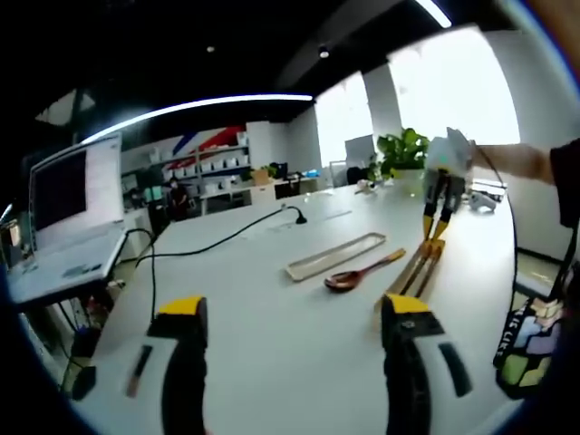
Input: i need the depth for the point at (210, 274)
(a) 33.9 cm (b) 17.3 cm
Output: a
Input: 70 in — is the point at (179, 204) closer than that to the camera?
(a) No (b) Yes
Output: a
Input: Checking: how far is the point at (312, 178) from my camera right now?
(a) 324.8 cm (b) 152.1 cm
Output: a
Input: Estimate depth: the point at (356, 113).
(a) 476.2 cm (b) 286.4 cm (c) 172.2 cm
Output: b
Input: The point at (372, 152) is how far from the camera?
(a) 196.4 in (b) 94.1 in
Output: b
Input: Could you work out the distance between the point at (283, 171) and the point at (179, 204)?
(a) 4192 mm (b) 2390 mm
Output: b
